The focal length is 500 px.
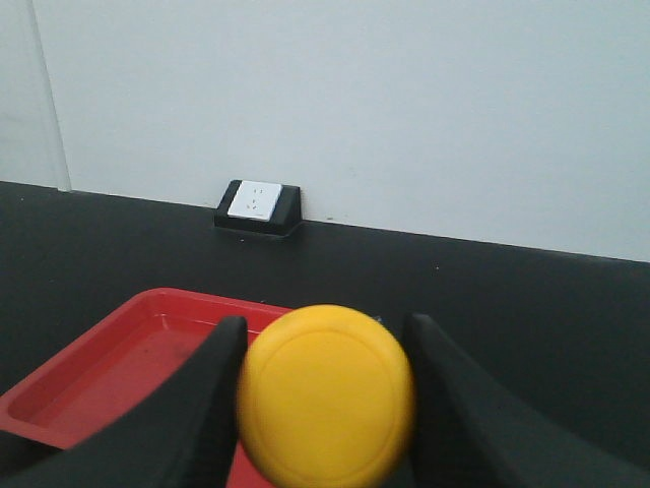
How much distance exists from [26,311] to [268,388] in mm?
716

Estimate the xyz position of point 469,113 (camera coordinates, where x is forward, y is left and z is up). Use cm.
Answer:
(82.6, -23.6, 18.8)

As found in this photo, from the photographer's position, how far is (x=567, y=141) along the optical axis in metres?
0.797

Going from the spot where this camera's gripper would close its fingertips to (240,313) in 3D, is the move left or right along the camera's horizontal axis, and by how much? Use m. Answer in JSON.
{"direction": "left", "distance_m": 0.108}

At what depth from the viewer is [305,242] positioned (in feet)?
2.953

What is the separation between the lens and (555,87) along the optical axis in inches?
30.47

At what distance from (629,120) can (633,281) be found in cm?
24.1

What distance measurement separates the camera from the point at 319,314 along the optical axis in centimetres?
11.2

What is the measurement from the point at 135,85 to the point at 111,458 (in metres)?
1.057

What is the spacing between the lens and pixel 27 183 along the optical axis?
3.980ft

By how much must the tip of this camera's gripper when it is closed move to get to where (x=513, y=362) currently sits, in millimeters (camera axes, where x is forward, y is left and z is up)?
(470, -219, -127)

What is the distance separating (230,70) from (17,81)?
52.0 centimetres

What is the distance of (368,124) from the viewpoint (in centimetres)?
88.8

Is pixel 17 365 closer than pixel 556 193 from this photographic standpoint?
Yes

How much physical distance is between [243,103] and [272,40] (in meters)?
0.130

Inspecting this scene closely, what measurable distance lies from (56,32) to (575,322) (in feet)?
3.510

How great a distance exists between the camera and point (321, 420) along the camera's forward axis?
0.099m

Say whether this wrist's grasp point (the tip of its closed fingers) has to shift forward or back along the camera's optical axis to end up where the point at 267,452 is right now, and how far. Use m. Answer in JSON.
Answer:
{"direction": "back", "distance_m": 0.022}

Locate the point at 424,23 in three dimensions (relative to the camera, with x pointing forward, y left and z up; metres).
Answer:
(0.797, -0.156, 0.321)

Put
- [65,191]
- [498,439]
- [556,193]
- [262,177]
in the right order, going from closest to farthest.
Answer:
[498,439] < [556,193] < [262,177] < [65,191]

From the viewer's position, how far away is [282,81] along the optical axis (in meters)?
0.908

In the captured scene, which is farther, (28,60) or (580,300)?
(28,60)

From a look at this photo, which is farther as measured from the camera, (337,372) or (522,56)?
(522,56)

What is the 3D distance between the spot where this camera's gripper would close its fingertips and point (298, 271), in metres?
0.678

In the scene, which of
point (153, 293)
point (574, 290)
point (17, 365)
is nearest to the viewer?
point (17, 365)

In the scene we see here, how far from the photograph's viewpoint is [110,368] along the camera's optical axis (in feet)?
1.894

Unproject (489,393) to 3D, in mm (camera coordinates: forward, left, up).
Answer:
(83, -27, -27)
